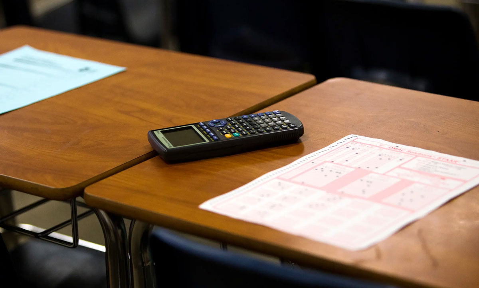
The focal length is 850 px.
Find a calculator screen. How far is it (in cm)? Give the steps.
Pixel: (182, 136)
Edge pixels: (161, 133), (206, 141)
Size in the image = sqrt((206 - 161)^2 + (141 - 133)^2) = 46 px
Real size ≈ 5.4 cm
Depth = focal length * real size / size in the image = 850 * 5.4 / 46 = 99.8 cm
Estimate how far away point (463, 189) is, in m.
0.867
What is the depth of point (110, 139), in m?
1.020
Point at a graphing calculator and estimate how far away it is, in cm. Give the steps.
Pixel: (225, 136)
Edge pixels: (152, 146), (301, 125)
Size in the image = sqrt((301 - 152)^2 + (146 - 125)^2) = 150 px
Real size ≈ 17.5 cm
Depth = focal length * real size / size in the image = 850 * 17.5 / 150 = 99.2 cm
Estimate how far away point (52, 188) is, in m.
0.906
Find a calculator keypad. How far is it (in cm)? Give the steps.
Pixel: (246, 125)
Edge pixels: (200, 130), (290, 120)
Size in the image = sqrt((290 - 200)^2 + (130 - 120)^2) = 91 px
Real size ≈ 10.7 cm
Depth = focal length * real size / size in the image = 850 * 10.7 / 91 = 99.9 cm
